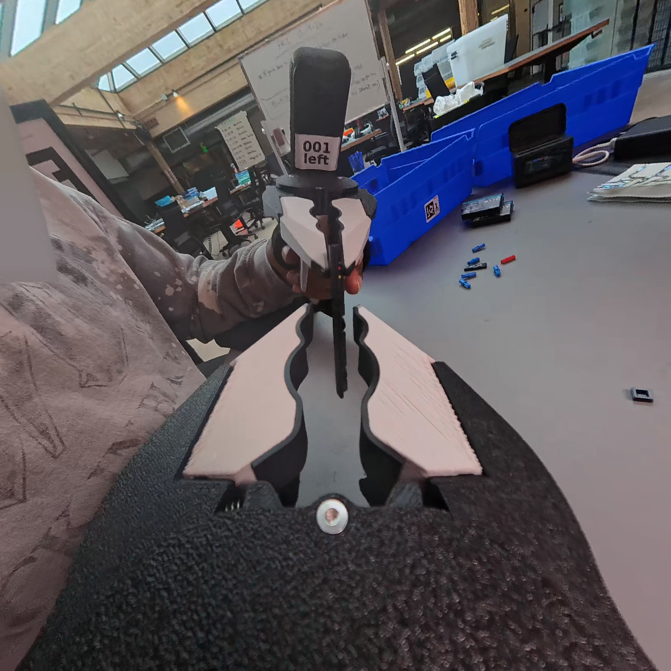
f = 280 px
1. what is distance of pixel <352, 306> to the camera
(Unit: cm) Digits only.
38.3
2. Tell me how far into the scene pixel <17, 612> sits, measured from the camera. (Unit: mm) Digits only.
142
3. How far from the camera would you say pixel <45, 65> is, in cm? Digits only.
406.0
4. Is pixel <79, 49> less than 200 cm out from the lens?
No.
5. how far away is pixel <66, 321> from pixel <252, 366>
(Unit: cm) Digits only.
21.8
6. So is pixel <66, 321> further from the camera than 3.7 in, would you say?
Yes.
